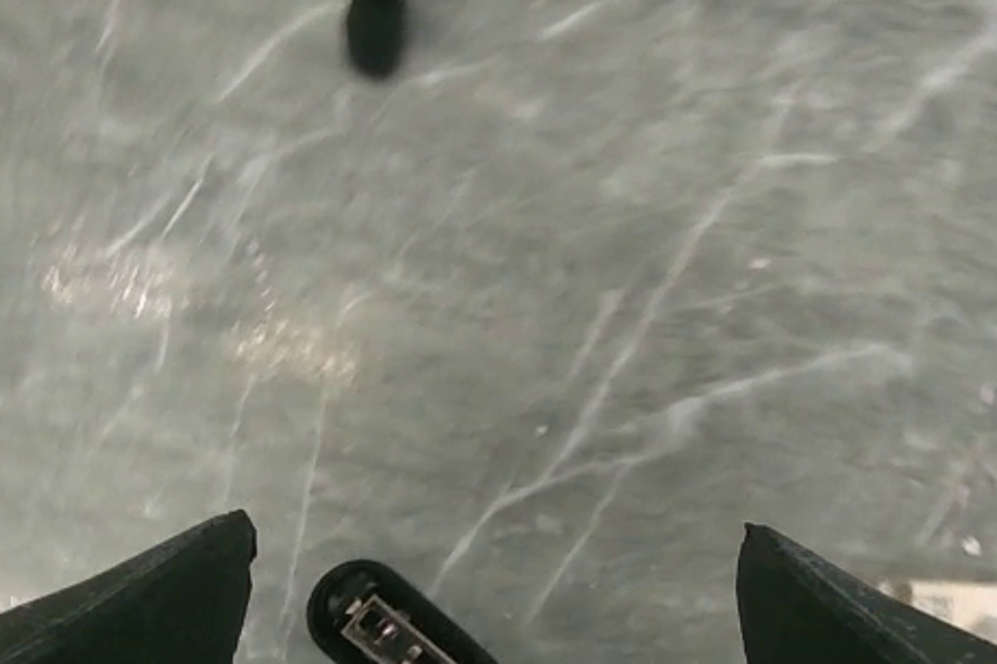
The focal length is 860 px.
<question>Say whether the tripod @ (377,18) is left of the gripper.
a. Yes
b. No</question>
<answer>a. Yes</answer>
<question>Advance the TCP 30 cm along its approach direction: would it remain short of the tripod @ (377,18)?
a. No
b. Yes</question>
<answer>a. No</answer>
